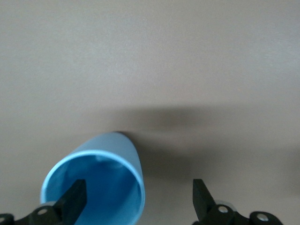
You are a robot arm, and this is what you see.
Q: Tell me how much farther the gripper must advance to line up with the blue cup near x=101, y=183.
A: ~3.9cm
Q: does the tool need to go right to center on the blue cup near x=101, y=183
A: no
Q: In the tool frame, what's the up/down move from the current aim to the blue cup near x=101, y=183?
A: down: 1.9cm
